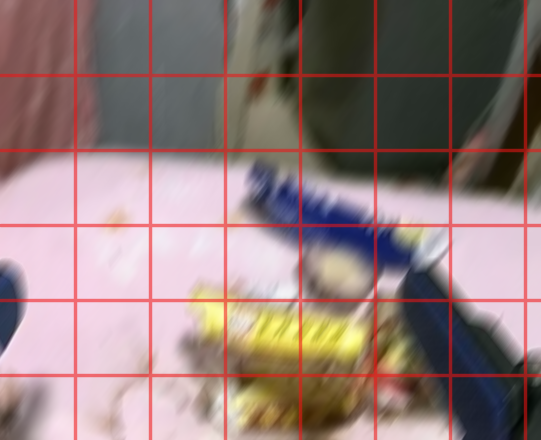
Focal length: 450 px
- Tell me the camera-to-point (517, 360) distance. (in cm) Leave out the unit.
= 7.6
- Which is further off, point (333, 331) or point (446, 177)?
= point (446, 177)
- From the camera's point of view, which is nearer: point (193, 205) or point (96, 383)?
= point (96, 383)
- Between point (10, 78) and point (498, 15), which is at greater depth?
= point (498, 15)
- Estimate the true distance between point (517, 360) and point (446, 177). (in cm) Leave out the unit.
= 132.6
